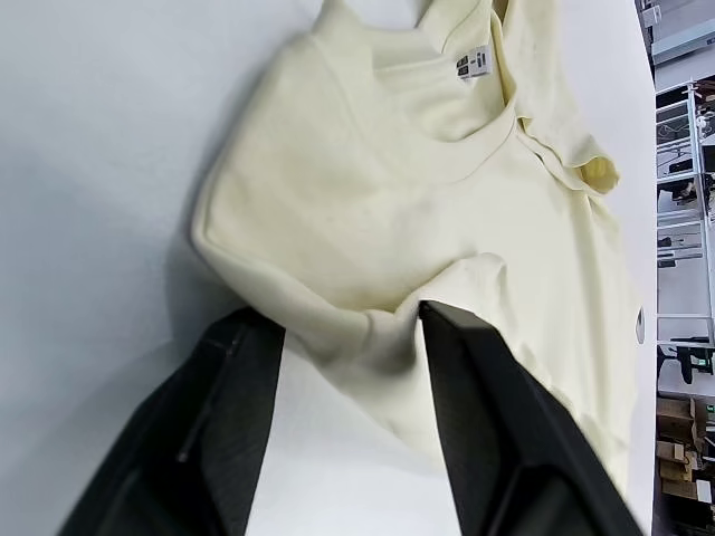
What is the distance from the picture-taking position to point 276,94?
86mm

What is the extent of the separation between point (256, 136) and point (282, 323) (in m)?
0.046

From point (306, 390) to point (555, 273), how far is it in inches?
8.20

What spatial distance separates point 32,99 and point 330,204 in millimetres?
66

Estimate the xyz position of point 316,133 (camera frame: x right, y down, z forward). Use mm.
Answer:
(-11, -41, 91)

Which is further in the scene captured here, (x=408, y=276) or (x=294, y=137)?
(x=408, y=276)

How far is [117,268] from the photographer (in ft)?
0.240

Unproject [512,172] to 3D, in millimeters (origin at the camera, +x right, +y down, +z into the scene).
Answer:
(86, -63, 188)

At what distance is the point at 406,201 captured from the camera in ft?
0.402

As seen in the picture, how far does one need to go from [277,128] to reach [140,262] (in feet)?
0.149

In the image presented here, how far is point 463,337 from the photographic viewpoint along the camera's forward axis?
0.233 feet

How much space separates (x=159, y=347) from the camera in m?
0.077

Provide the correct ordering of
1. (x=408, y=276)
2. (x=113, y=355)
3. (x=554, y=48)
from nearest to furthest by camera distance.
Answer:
1. (x=113, y=355)
2. (x=408, y=276)
3. (x=554, y=48)

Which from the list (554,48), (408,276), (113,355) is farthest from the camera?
(554,48)

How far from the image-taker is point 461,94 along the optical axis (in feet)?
0.505

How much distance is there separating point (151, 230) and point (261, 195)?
2.5cm

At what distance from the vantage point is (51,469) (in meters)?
0.068

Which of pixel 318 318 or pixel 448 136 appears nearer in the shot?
pixel 318 318

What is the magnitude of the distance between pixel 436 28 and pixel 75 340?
17.1 cm

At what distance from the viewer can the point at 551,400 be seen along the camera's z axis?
61mm

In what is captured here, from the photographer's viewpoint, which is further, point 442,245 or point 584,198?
point 584,198

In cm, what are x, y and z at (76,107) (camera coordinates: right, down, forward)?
(-5.8, -3.7, 7.0)

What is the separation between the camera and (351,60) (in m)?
0.105
